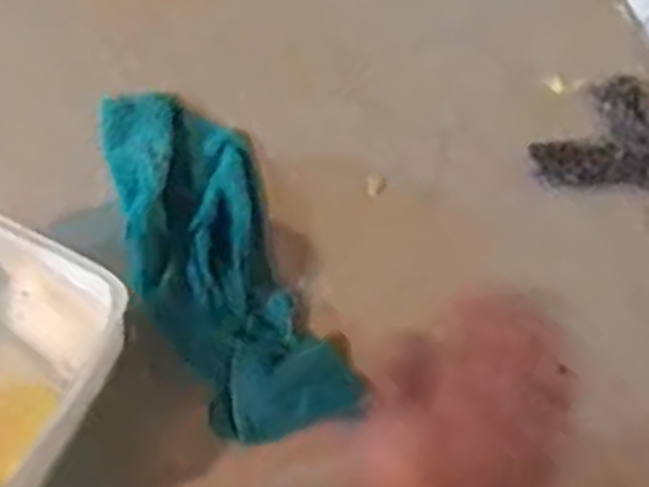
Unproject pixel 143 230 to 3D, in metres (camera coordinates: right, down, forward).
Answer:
(-0.120, -0.009, 0.606)

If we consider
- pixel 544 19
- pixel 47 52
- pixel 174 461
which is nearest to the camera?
pixel 174 461

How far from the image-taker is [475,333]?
0.628m

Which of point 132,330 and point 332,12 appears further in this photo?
point 332,12

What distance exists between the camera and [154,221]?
1.999 ft

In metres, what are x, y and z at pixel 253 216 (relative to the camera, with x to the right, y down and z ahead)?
(-0.049, -0.018, 0.633)

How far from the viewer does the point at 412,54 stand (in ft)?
2.356

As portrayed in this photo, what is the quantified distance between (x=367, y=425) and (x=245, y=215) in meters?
0.159

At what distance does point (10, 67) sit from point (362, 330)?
0.312 metres

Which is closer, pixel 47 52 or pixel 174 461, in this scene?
pixel 174 461

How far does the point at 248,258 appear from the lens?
617 millimetres

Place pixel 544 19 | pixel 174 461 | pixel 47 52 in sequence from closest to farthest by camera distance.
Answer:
pixel 174 461 → pixel 47 52 → pixel 544 19

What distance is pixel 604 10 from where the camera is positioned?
0.748 meters

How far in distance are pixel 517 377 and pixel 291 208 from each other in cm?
18.4

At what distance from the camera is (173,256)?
0.604 m

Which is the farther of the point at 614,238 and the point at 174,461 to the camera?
the point at 614,238

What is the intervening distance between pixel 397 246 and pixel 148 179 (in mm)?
173

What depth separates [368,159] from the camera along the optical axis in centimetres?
68.9

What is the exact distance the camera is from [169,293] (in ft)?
1.957

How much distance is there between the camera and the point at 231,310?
1.972 ft

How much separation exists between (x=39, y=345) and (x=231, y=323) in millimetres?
142

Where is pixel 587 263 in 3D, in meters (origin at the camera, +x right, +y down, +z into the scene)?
(0.179, 0.014, 0.687)

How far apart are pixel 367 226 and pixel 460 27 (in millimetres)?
181
